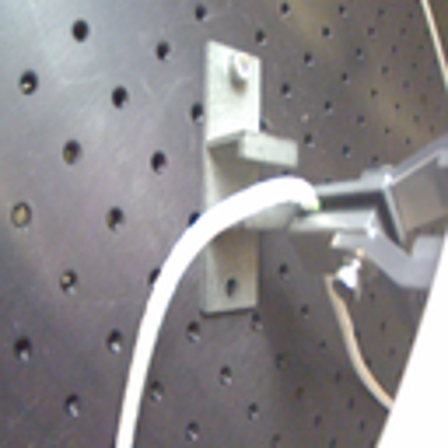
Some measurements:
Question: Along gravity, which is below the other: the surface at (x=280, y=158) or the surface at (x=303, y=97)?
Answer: The surface at (x=303, y=97).

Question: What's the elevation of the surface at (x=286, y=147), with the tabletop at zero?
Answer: 28 mm.

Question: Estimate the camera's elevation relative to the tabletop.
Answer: 129 mm.

